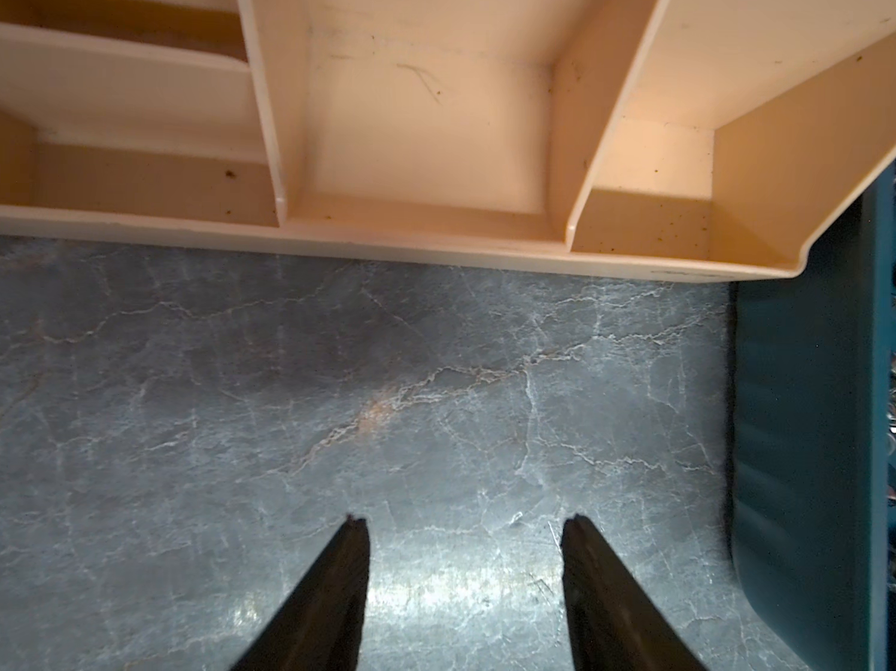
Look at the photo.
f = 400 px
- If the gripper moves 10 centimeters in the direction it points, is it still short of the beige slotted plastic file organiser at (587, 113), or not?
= no
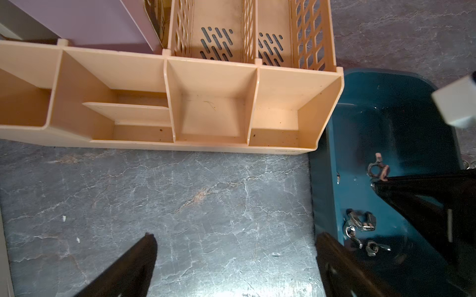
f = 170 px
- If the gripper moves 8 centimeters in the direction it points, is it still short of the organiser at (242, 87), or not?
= yes
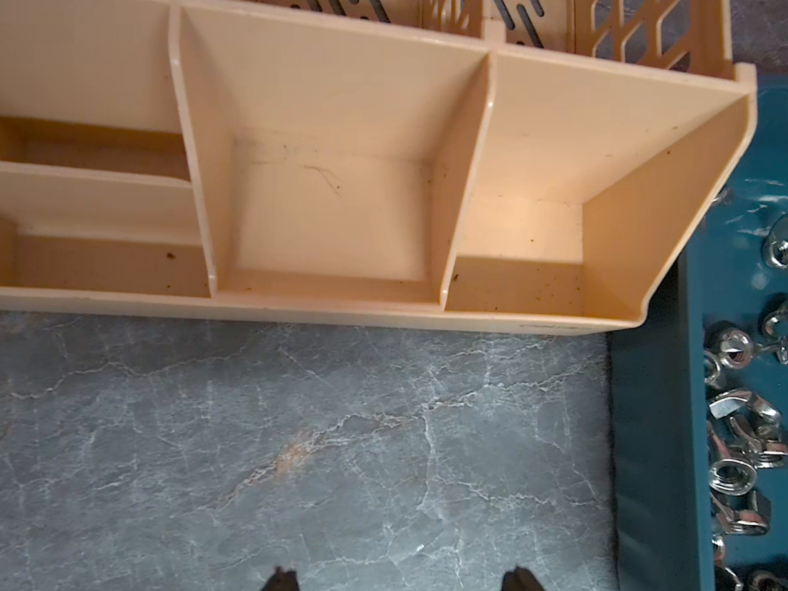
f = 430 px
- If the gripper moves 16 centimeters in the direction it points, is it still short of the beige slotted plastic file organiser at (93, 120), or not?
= no
